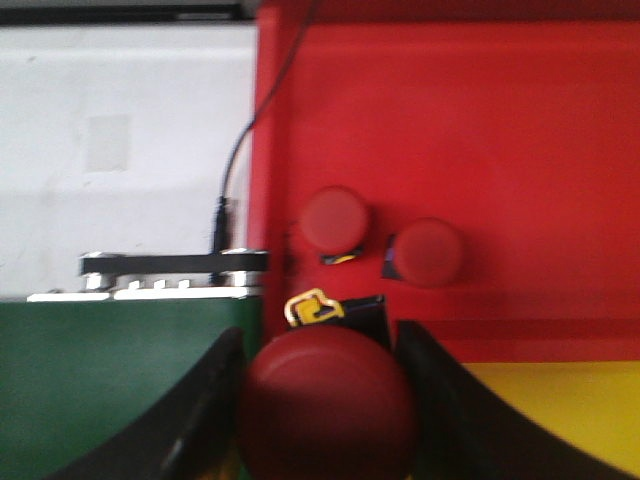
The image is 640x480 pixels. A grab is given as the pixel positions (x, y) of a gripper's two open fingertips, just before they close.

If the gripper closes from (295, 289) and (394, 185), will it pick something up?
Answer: Yes

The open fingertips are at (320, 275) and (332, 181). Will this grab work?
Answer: Yes

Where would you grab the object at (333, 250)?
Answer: [[284, 230], [384, 226]]

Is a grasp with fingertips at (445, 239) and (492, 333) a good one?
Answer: No

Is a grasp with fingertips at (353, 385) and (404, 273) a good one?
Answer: No

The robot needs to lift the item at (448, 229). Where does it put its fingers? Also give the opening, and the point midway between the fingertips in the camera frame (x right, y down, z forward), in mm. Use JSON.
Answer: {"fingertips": [[395, 213], [443, 303]], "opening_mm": 59, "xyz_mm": [60, 17, 288]}

